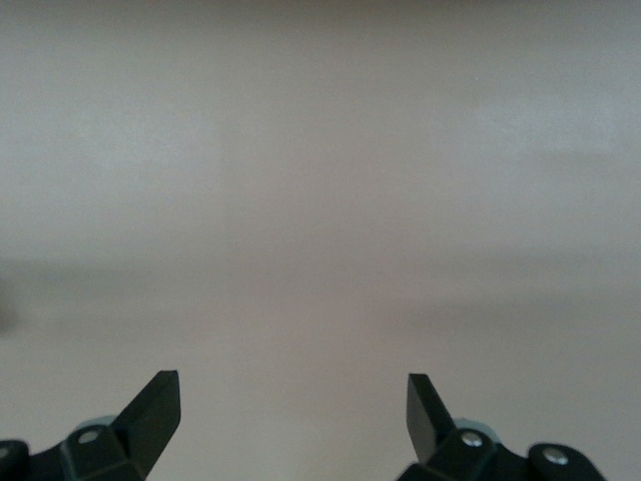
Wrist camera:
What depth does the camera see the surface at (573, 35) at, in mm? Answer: Looks like 516 mm.
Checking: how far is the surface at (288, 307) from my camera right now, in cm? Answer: Roughly 57.8 cm from the viewpoint.
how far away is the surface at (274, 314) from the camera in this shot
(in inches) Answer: Approximately 22.8 in.
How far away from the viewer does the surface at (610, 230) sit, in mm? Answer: Looks like 556 mm.
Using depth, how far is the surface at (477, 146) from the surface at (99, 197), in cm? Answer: ~54.3 cm
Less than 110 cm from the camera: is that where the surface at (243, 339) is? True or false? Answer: True.
